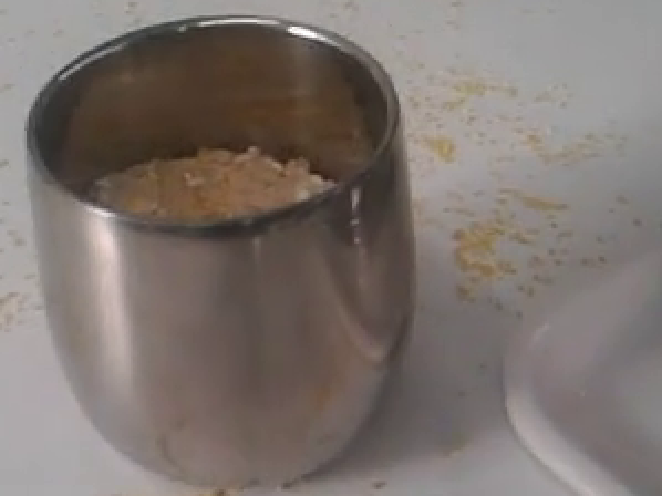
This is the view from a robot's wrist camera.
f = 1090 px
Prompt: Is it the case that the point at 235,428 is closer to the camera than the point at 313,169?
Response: Yes.

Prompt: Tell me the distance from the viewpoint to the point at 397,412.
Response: 240 mm.

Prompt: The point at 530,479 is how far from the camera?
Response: 227 mm.

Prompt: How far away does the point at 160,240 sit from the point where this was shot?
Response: 176 mm.

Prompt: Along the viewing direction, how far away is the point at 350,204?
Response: 182 mm.

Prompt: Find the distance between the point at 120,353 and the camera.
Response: 192 mm.

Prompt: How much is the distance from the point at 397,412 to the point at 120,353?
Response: 73 mm.

